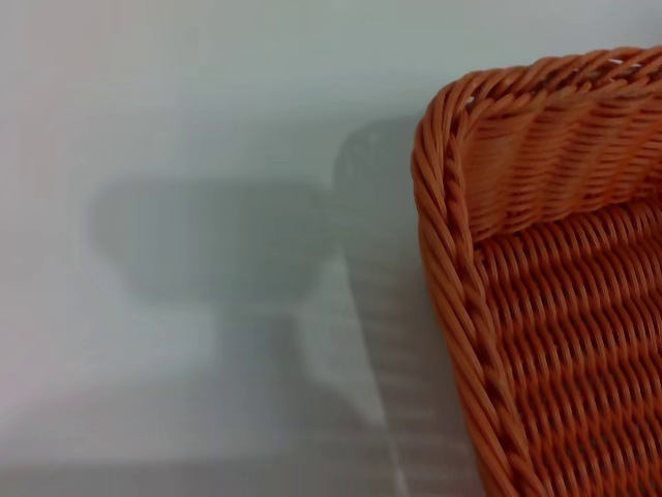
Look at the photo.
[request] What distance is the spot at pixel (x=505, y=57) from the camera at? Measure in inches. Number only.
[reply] 14.6
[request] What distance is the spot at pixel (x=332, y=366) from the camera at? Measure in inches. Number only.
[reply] 11.1
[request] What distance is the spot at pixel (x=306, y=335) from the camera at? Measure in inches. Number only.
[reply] 11.2
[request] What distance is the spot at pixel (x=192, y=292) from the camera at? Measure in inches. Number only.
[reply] 11.0
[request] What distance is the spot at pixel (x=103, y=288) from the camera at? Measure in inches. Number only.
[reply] 10.7
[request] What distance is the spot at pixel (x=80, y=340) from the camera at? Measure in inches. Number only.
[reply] 10.4
